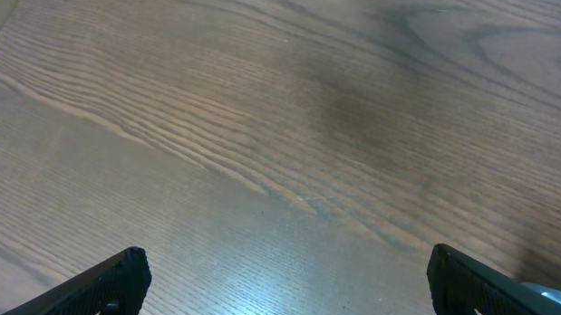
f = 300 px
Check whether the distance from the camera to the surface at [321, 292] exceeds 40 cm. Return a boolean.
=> false
